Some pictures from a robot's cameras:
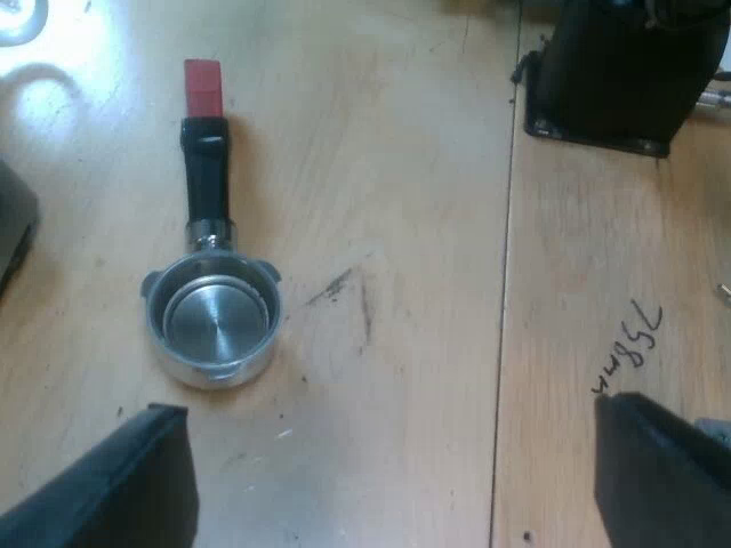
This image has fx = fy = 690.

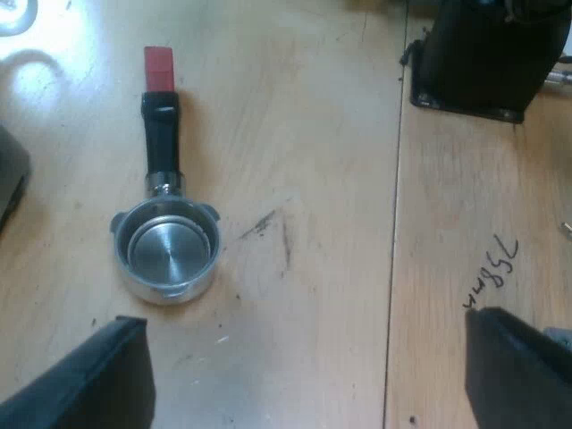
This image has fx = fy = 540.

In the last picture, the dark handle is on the left.
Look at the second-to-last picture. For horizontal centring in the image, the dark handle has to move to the right.
